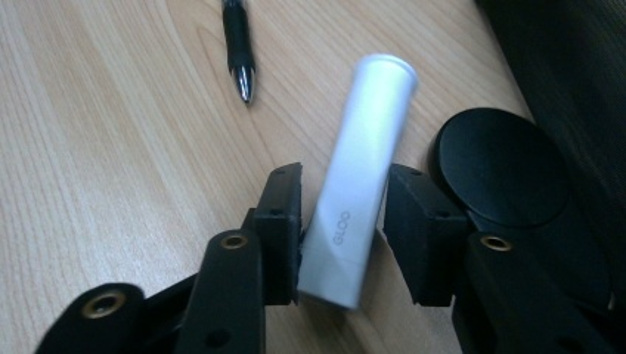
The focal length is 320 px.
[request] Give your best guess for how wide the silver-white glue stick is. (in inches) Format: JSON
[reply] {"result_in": 0.7}
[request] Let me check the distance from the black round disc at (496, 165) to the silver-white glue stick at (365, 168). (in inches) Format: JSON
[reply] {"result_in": 2.0}
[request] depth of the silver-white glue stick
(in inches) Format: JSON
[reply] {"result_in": 3.8}
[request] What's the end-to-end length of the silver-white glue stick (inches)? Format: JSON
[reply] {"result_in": 3.1}
